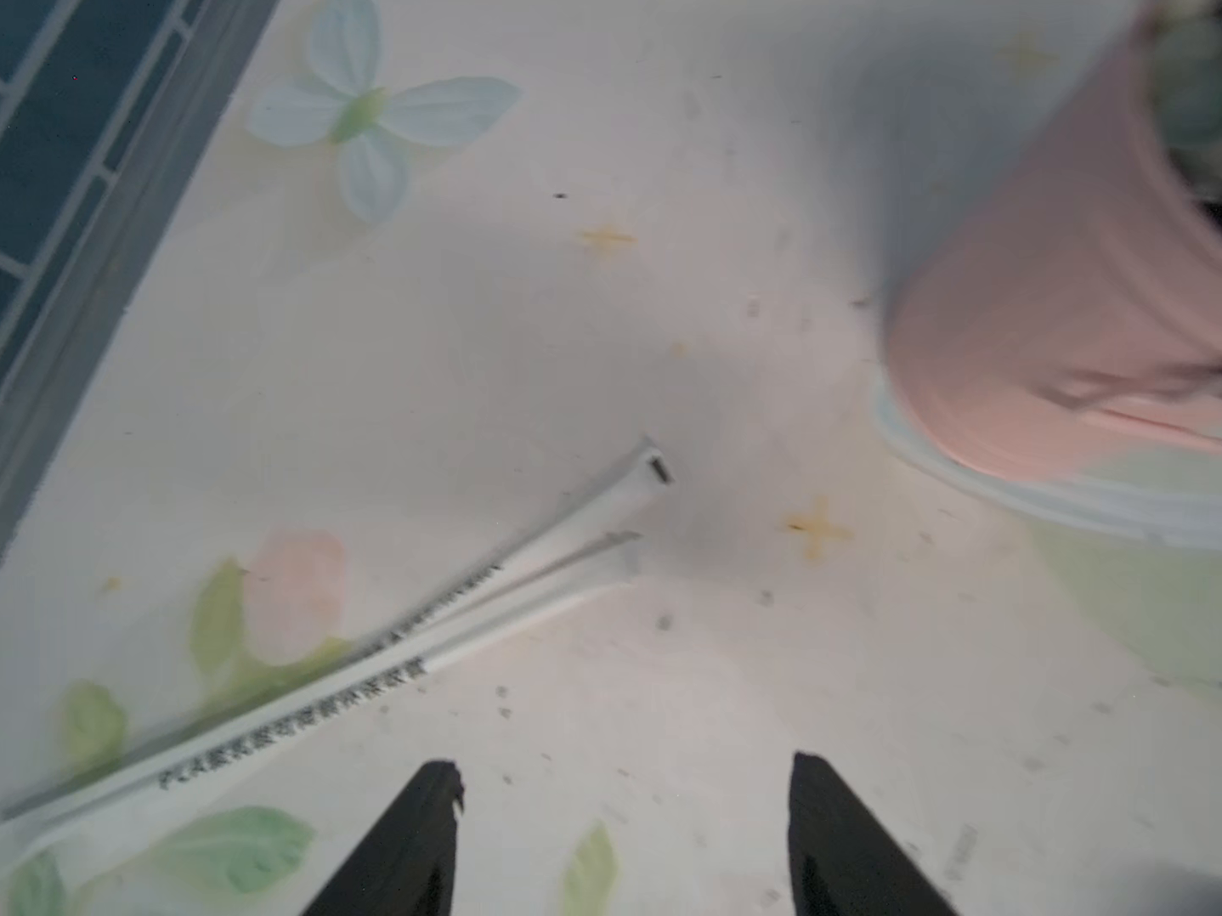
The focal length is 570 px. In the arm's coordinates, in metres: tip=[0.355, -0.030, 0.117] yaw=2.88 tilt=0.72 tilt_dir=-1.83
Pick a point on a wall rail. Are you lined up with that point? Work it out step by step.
Wall rail: pixel (44, 320)
Going straight down, the gripper lands at: (619, 678)
Offset right in the image ≈ -0.248 m
Offset up in the image ≈ 0.134 m
Image right, in the arm's axes = (cos(yaw), sin(yaw)) = (cos(2.88), sin(2.88)) = (-0.966, 0.259)
Image up, in the arm's axes = (-sin(yaw), cos(yaw)) = (-0.259, -0.966)
Move = offset right × image right + offset up × image up = -0.248 × (-0.966, 0.259) + 0.134 × (-0.259, -0.966) = (0.205, -0.194) m
Target = tip + move = (0.355, -0.030) + (0.205, -0.194) = (0.560, -0.224) m
Distance to move = √(0.205² + (-0.194)²) = 0.282 m
Lined up (within 0.02 m)? 0.282 ≥ 0.02, so no
